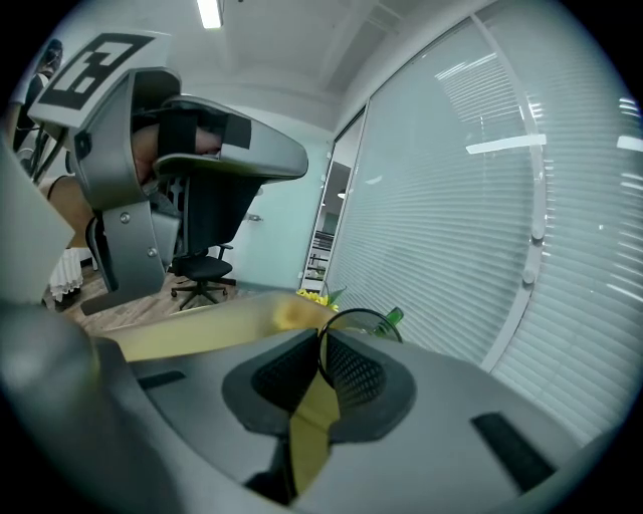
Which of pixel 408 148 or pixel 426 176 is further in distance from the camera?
pixel 408 148

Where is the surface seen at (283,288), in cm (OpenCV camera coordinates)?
(-51.7, 46.6, 195.7)

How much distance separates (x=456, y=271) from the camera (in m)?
0.343

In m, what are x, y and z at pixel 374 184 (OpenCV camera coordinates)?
(0.291, -0.393, 0.783)

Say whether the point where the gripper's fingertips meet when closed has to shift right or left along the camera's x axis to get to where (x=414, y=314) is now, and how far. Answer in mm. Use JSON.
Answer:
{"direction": "right", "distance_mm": 321}

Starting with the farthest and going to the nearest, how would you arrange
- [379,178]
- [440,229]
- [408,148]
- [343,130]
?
[343,130], [379,178], [408,148], [440,229]

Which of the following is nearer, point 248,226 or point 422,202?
point 422,202

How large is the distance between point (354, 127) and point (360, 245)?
1.363 metres

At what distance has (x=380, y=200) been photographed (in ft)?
2.356

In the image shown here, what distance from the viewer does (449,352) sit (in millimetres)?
300

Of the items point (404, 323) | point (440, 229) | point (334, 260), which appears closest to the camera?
point (440, 229)

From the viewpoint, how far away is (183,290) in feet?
3.971

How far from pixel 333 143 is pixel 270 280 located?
1926 millimetres

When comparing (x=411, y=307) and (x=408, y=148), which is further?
(x=408, y=148)

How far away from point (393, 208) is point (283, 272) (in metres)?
1.576

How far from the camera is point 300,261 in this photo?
1.924m

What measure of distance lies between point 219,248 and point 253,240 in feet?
1.397

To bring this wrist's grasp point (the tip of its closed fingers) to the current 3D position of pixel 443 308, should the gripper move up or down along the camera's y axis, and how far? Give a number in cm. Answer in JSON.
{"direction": "down", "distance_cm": 10.8}

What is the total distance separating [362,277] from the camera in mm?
771

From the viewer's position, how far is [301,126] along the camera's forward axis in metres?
1.497

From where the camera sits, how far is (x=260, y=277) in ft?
6.008

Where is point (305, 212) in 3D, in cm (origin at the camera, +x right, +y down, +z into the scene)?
(-20.0, -50.2, 177.6)

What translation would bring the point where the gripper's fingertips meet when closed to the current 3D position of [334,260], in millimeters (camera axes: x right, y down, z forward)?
(93, -4, 1006)

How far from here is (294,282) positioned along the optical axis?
198.2 cm

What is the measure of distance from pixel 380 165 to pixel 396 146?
13.9cm

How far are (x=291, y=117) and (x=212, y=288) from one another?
86.63 inches

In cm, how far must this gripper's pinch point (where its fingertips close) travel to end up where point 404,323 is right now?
52.0
